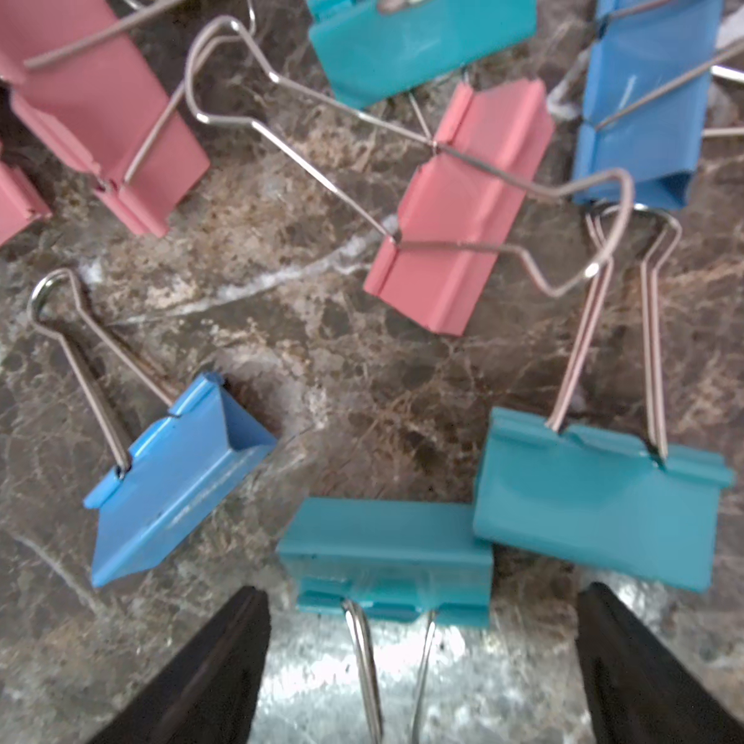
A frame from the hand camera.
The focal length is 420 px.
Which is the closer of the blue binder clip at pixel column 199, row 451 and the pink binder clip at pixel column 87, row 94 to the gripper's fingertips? The blue binder clip.
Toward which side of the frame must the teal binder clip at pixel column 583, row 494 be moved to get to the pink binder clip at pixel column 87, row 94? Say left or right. Left.
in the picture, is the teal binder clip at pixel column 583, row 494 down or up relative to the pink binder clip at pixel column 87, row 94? Down.
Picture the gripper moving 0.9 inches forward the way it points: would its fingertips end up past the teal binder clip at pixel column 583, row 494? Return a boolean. True
